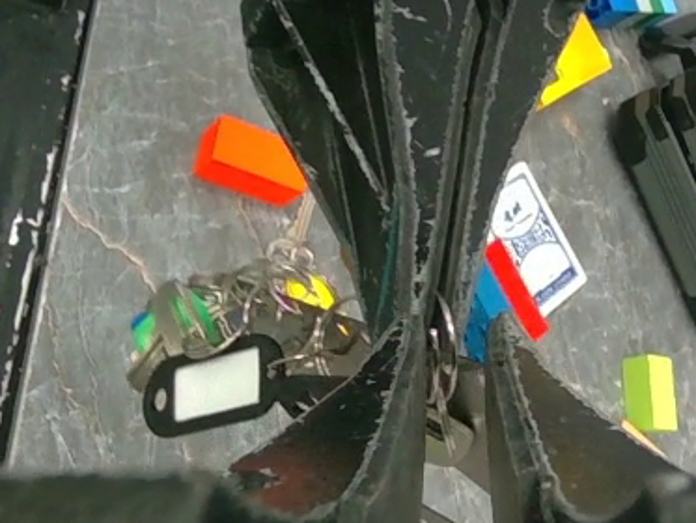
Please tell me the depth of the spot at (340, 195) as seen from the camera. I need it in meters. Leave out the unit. 0.178
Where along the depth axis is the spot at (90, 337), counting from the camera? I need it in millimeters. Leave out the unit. 368
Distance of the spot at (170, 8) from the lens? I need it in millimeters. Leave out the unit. 427
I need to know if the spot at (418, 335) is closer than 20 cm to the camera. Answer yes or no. Yes
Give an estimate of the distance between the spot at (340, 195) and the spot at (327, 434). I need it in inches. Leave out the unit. 3.7
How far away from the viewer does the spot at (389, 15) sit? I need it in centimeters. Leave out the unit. 12.6
